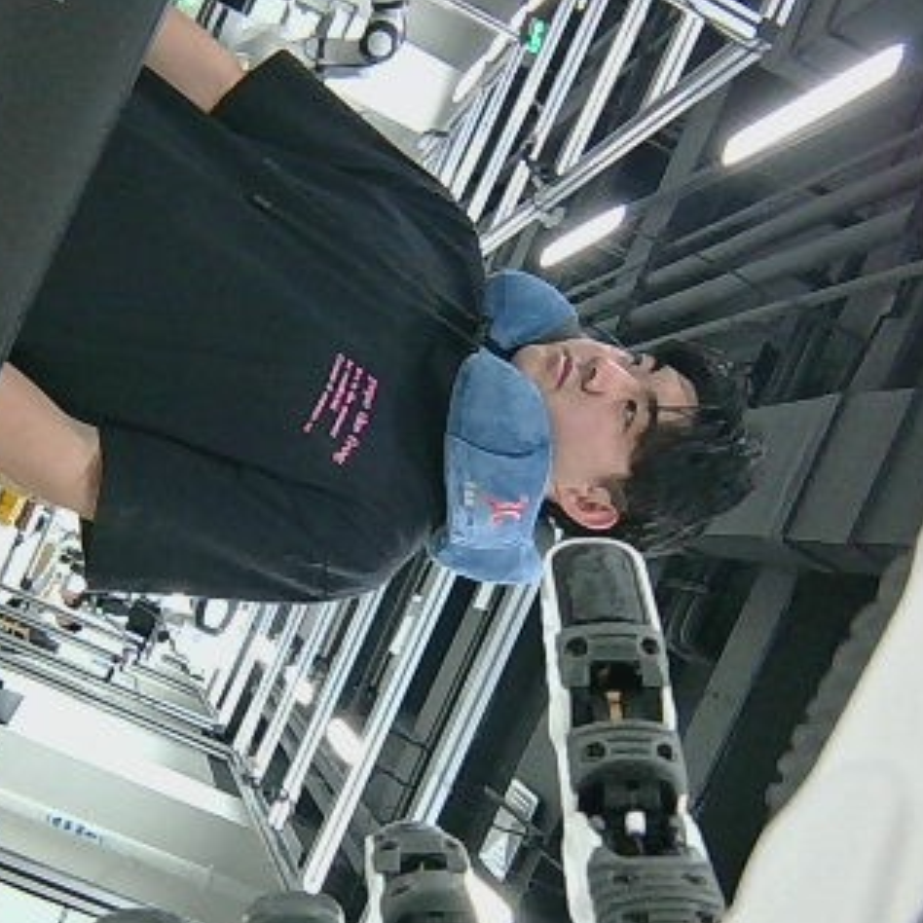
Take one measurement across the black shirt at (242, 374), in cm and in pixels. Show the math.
True size ≈ 49.6 cm
Endpoints: (227, 594), (265, 67)
Size in the image = √((265 − 227)² + (594 − 67)²) = 528 px
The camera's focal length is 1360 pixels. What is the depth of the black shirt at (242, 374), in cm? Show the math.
Distance from the camera = focal length × true size ÷ size in the image = 1360 × 49.6 ÷ 528 = 127.8 cm
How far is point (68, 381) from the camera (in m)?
1.20
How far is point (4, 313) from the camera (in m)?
0.61
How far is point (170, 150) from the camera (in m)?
1.21
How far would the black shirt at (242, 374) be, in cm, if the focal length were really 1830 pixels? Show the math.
Distance from the camera = focal length × true size ÷ size in the image = 1830 × 49.6 ÷ 528 = 171.9 cm
